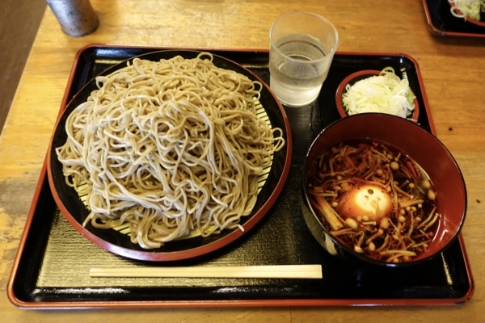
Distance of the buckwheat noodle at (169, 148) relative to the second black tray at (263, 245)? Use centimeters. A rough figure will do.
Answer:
12 cm
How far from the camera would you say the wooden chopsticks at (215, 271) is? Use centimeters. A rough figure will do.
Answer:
42 cm
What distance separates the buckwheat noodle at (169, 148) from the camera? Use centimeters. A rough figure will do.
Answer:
42 cm
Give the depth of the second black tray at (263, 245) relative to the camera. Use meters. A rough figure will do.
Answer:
0.44 m
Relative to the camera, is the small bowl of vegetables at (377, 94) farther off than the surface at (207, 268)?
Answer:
yes
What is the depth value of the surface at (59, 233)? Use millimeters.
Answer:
440 mm
